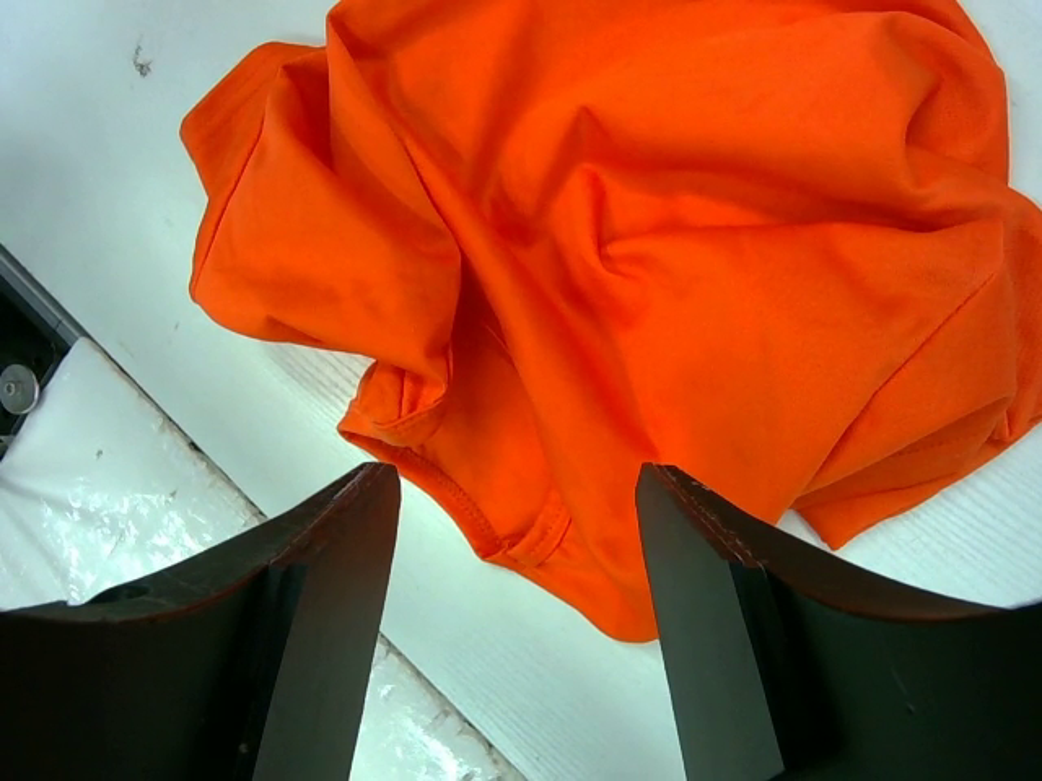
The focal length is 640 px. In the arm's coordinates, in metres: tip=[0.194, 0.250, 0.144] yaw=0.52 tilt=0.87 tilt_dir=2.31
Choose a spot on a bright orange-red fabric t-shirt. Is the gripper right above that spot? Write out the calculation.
Bright orange-red fabric t-shirt: at (718, 239)
Going straight down, the gripper lands at: (590, 437)
Offset right in the image: about 0.050 m
Offset up in the image: about 0.076 m
Image right, in the arm's axes = (cos(yaw), sin(yaw)) = (cos(0.52), sin(0.52)) = (0.868, 0.497)
Image up, in the arm's axes = (-sin(yaw), cos(yaw)) = (-0.497, 0.868)
Move = offset right * image right + offset up * image up = 0.050 * (0.868, 0.497) + 0.076 * (-0.497, 0.868) = (0.006, 0.091) m
Goal = tip + move = (0.194, 0.250) + (0.006, 0.091) = (0.200, 0.341) m
Length of the move = sqrt(0.006^2 + 0.091^2) = 0.091 m
Lined up (within 0.02 m)? 0.091 >= 0.02, so no
